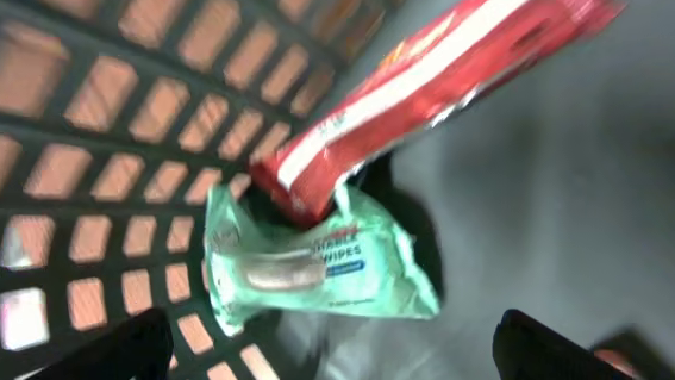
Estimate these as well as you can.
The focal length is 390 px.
### When you look at this photo, can you tell me which of the two, the point at [252, 203] or the point at [643, 12], is positioned farther away from the camera that took it? Tell me briefly.
The point at [252, 203].

### Give the depth of the point at [151, 220] relative to the camera. Give it in centimetres. Tell me briefly.
Approximately 18.3cm.

### In the actual world, the point at [643, 12] is how far from the point at [151, 220] (centimetres)? Tell me briefly.
Approximately 23.1cm.

### Say the depth of the point at [44, 181]. Give it in centimetres. Tell me briefly.
The depth is 13.4cm.

